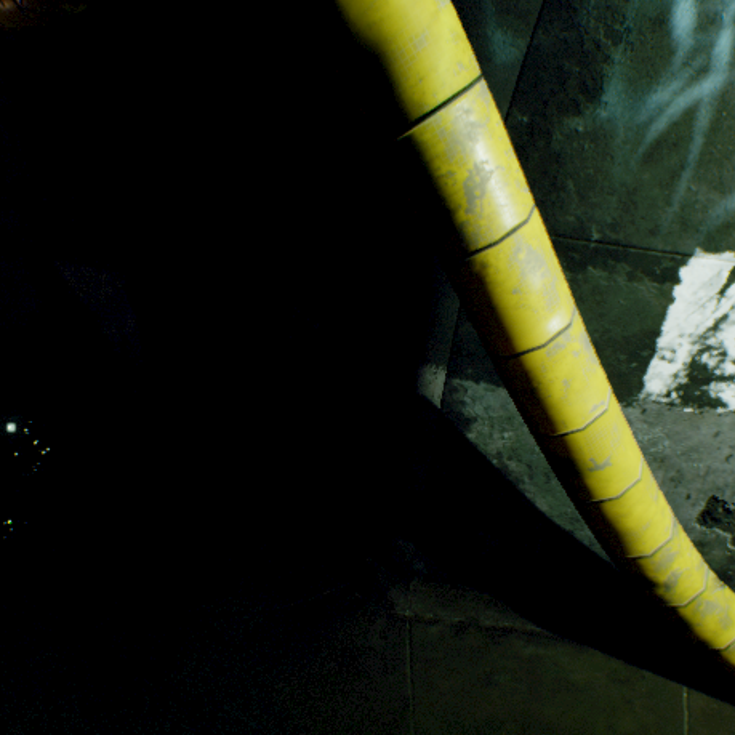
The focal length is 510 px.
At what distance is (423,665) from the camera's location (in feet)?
11.0

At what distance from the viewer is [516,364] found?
7.24 feet

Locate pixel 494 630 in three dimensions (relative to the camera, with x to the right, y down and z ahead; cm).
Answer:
(94, 195, 358)

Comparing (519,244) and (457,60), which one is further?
(519,244)

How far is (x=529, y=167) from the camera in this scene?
9.60 feet

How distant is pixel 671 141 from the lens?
110 inches

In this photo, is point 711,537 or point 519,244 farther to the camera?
point 711,537

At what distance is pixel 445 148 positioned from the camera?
1820 mm

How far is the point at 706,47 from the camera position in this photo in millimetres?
2494

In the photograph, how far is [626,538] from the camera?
8.55 ft

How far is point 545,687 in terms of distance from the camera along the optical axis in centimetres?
329

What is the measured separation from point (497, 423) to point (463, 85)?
2199mm

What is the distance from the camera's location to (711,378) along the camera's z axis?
3.25 m

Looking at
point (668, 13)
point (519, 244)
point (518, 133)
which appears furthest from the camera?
point (518, 133)

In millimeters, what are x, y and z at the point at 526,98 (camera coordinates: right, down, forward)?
(814, -1350, 2727)

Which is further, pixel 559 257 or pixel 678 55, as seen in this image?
pixel 559 257

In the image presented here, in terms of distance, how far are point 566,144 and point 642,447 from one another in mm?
2001

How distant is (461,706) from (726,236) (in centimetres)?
333

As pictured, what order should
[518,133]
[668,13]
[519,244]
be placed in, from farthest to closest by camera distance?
[518,133] → [668,13] → [519,244]

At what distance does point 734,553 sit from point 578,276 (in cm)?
226

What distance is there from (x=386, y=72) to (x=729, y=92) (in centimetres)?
195

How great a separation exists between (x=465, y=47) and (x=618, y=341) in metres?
2.15

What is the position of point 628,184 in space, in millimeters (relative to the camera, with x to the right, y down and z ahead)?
(1472, -1009, 2940)
